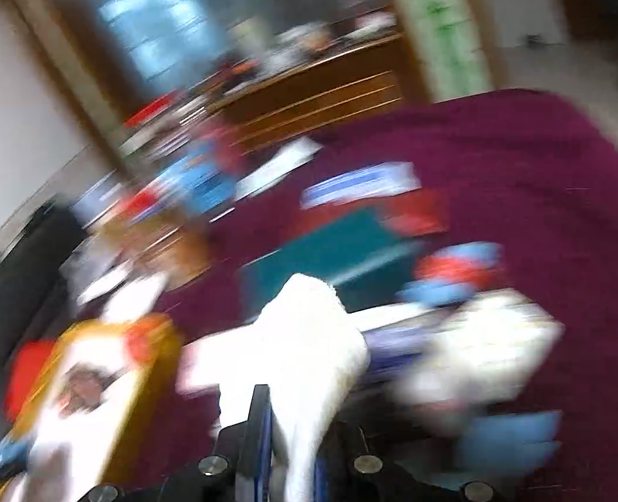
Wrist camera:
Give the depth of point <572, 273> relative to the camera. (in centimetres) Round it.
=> 24 centimetres
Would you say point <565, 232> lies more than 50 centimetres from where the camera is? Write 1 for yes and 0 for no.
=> 0
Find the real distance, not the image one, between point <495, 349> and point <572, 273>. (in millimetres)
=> 128 millimetres
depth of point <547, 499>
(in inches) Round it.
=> 5 inches
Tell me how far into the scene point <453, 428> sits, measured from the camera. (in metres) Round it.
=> 0.17 metres
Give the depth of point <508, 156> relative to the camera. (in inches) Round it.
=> 16 inches
